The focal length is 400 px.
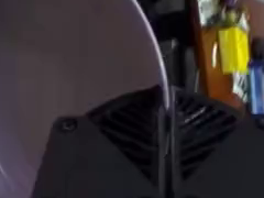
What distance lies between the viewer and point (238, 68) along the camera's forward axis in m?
1.529

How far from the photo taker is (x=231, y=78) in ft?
5.346

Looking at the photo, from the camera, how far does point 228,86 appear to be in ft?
5.189

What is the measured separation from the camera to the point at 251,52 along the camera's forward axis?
237.0 cm

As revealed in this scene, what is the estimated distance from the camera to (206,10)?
1.481 meters

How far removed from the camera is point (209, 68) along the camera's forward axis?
144.6cm

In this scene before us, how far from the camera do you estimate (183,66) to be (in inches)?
124.92

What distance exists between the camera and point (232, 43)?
4.962 feet
